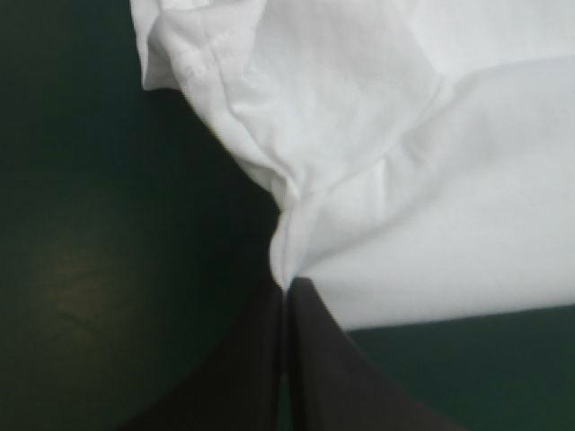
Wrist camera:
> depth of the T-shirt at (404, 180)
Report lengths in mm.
It's 172mm away.
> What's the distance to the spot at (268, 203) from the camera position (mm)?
I'd estimate 176mm.
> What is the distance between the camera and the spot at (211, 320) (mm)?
I'd say 174mm.
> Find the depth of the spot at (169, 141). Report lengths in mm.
Close to 175mm.
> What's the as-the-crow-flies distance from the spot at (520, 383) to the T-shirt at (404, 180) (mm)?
I get 95mm.
